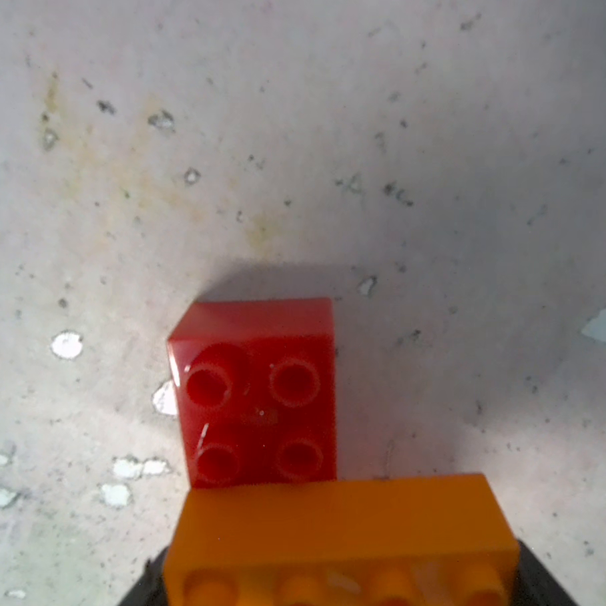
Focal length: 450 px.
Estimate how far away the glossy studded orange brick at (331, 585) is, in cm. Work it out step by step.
True span ≈ 6.2 cm
Endpoints: (167, 592), (513, 579)
Span in the image = √((513 - 167)² + (592 - 579)²) = 346 px
Distance from the camera = focal length × true span / span in the image = 450 × 6.2 / 346 = 8.1 cm
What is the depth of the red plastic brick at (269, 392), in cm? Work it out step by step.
True span ≈ 2.9 cm
Endpoints: (176, 396), (334, 390)
Span in the image = √((334 - 176)² + (396 - 390)²) = 158 px
Distance from the camera = focal length × true span / span in the image = 450 × 2.9 / 158 = 8.3 cm
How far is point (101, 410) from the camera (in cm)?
11.1
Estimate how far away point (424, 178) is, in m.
0.10
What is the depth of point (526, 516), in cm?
12.7
